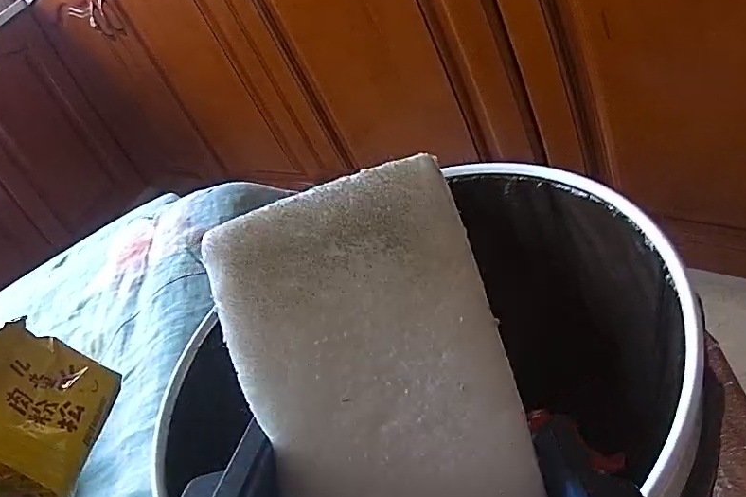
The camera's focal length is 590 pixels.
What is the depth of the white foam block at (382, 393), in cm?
10.3
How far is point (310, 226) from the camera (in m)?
0.10
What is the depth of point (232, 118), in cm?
106.7
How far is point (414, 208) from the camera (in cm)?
9.8
